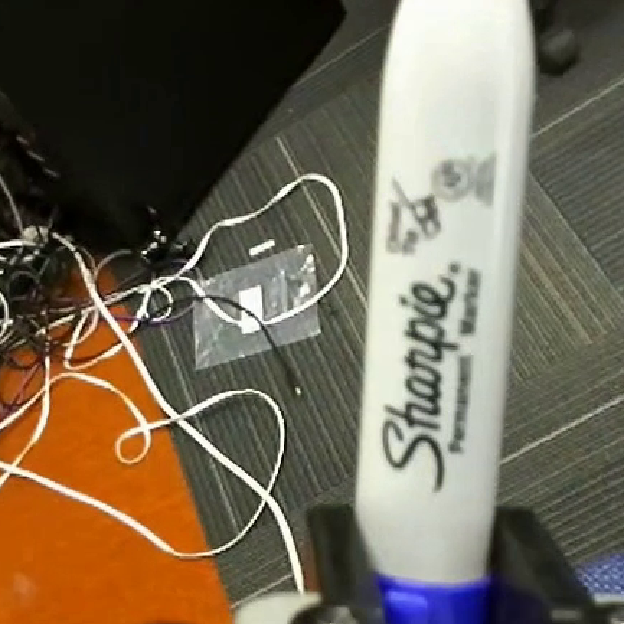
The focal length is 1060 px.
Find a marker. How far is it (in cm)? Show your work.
Location: (448, 271)
Opposite edges: (366, 334), (511, 345)
Span in pixels = sqrt((511 - 366)^2 + (345 - 334)^2) = 145 px
Real span ≈ 2.1 cm
Distance = focal length * real span / span in pixels = 1060 * 2.1 / 145 = 15.4 cm
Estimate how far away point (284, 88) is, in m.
1.571
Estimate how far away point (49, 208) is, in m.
1.620
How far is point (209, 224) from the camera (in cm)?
154.0
